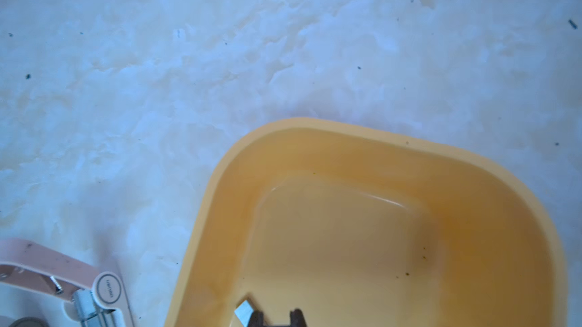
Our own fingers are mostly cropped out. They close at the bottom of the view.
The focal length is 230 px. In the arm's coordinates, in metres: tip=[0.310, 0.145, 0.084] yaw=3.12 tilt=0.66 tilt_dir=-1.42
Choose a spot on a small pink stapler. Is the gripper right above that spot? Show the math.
Small pink stapler: at (19, 263)
Spot straight below the gripper: (272, 323)
Offset right in the picture ≈ -0.144 m
Offset up in the picture ≈ 0.021 m
Picture right, in the arm's axes = (cos(yaw), sin(yaw)) = (cos(3.12), sin(3.12)) = (-1.000, 0.022)
Picture up, in the arm's axes = (-sin(yaw), cos(yaw)) = (-0.022, -1.000)
Move = offset right × picture right + offset up × picture up = -0.144 × (-1.000, 0.022) + 0.021 × (-0.022, -1.000) = (0.144, -0.024) m
Goal = tip + move = (0.310, 0.145) + (0.144, -0.024) = (0.454, 0.121) m
Distance to move = √(0.144² + (-0.024)²) = 0.146 m
Lined up (within 0.02 m)? 0.146 ≥ 0.02, so no
